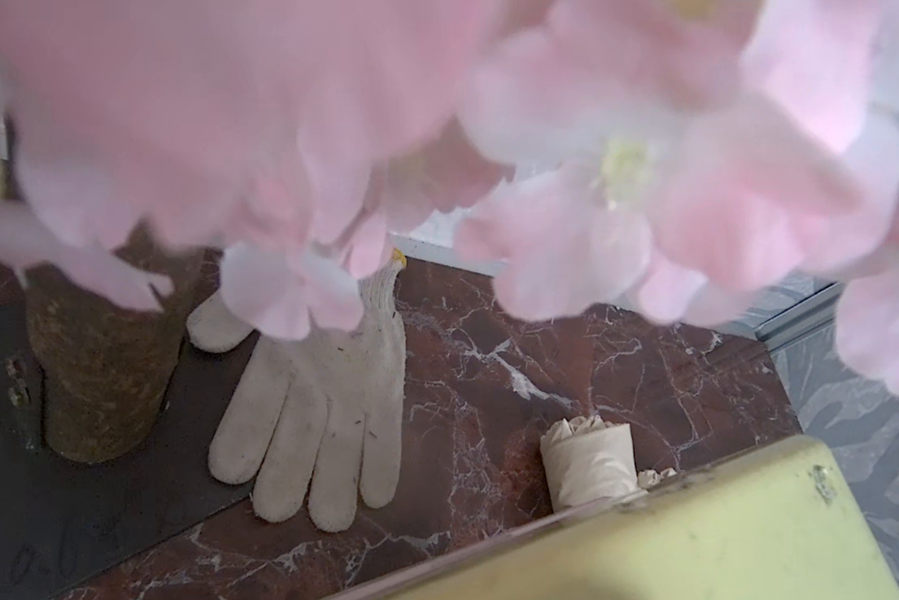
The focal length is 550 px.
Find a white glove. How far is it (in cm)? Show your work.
Pixel: (315, 411)
Endpoints: (238, 386), (402, 395)
Size in pixels = sqrt((402 - 238)**2 + (395 - 386)**2) = 164 px
Physical size ~ 10.9 cm
Depth = focal length * physical size / size in pixels = 550 * 10.9 / 164 = 36.6 cm
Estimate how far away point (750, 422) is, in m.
0.612
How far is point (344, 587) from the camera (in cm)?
31.5
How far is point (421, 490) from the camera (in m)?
0.367
